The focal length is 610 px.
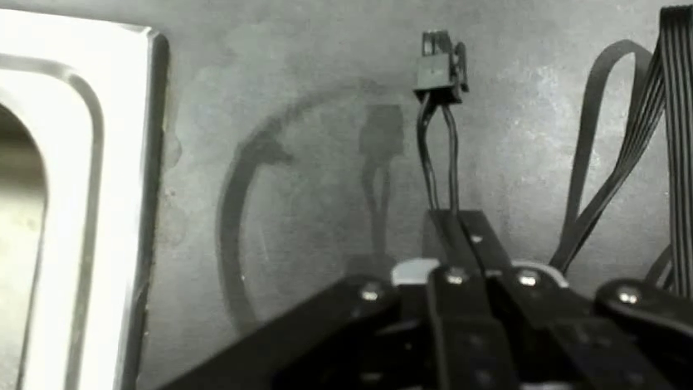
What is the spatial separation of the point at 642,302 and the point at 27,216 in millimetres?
373

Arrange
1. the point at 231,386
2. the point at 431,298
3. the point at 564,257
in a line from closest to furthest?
the point at 231,386
the point at 431,298
the point at 564,257

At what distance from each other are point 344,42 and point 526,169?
90 mm

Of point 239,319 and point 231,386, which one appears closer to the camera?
point 231,386

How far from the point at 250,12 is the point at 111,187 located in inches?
3.60

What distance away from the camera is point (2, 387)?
1.242 feet

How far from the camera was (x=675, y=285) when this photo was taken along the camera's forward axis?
22.6 centimetres

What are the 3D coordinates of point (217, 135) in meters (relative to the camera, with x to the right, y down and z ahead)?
(-0.053, -0.024, 0.250)

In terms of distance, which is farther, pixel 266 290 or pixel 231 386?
pixel 266 290

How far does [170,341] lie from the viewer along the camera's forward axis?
0.800 feet

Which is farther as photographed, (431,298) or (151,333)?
(151,333)

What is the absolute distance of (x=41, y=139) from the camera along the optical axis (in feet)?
0.824

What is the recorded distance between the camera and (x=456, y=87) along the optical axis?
0.609 ft

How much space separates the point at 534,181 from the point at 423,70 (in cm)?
8.1

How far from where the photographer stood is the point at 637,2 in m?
0.243

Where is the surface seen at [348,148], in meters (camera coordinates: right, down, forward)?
(0.001, -0.019, 0.246)

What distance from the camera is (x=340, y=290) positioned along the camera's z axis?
4.77 inches

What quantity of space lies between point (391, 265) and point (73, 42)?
6.31 inches

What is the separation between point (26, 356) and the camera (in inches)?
9.63

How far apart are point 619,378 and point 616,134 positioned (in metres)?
0.171

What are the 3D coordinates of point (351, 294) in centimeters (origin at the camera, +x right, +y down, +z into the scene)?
(0.1, 1.9, 11.9)

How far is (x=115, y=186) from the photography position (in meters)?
0.246

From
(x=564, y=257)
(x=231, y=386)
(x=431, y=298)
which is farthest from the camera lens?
(x=564, y=257)
